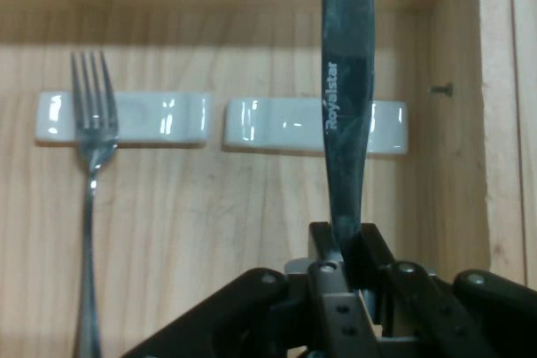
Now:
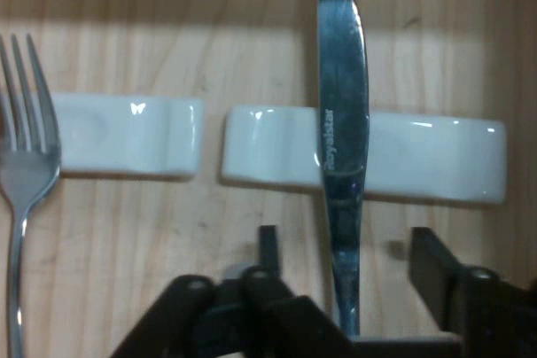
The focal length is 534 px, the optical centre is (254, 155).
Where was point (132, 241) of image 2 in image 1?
[164, 188]
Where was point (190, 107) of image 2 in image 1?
[203, 100]
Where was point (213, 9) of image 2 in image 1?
[217, 35]
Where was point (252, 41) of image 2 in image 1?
[244, 55]
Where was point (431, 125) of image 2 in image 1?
hidden
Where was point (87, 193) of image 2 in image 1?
[134, 158]
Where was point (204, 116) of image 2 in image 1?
[212, 105]
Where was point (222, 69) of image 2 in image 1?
[224, 74]
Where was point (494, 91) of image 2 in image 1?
[401, 85]
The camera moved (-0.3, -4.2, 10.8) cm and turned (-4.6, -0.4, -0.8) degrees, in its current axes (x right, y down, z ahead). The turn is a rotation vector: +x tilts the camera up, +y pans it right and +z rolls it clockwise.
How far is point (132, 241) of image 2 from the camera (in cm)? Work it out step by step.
In image 1: (164, 188)
Lens distortion: small
Corrected for the turn = (164, 188) rotated by (4.6, 0.4, 0.8) degrees = (168, 144)
Disparity in y = 144 - 241 = -97 px
Pixels from centre = 144 - 155 = -11 px
Depth = (focal length * move down - pixels from centre * move ahead) / disparity = (534 * (-4.2) - (-11) * 10.8) / (-97) = (-2242.8 - (-118.8)) / (-97) = -2124 / (-97) = 21.9 cm
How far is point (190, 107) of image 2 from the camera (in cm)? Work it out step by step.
In image 1: (203, 100)
Lens distortion: small
Corrected for the turn = (203, 100) rotated by (4.6, 0.4, 0.8) degrees = (207, 56)
Disparity in y = 56 - 107 = -51 px
Pixels from centre = 56 - 155 = -99 px
Depth = (focal length * move down - pixels from centre * move ahead) / disparity = (534 * (-4.2) - (-99) * 10.8) / (-51) = (-2242.8 - (-1069.2)) / (-51) = -1173.6 / (-51) = 23.0 cm
